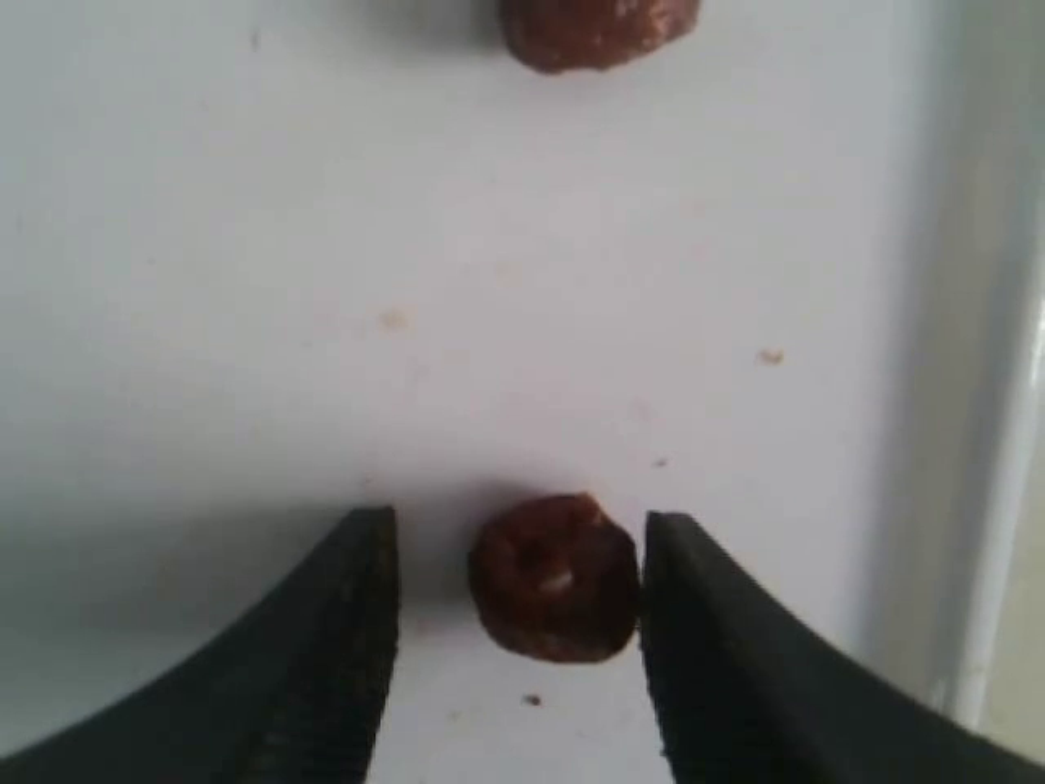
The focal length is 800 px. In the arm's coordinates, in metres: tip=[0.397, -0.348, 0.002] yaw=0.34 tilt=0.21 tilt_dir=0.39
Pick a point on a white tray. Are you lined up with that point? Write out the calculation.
White tray: pixel (332, 260)
Where the gripper would land: (530, 569)
Error right in the image ≈ -0.025 m
Error up in the image ≈ 0.045 m
Image right, in the arm's axes = (cos(yaw), sin(yaw)) = (cos(0.34), sin(0.34)) = (0.943, 0.333)
Image up, in the arm's axes = (-sin(yaw), cos(yaw)) = (-0.333, 0.943)
Move = error right × image right + error up × image up = -0.025 × (0.943, 0.333) + 0.045 × (-0.333, 0.943) = (-0.039, 0.034) m
Goal = tip + move = (0.397, -0.348) + (-0.039, 0.034) = (0.358, -0.314) m
Distance to move = √((-0.039)² + 0.034²) = 0.052 m
Lined up (within 0.02 m)? 0.052 ≥ 0.02, so no
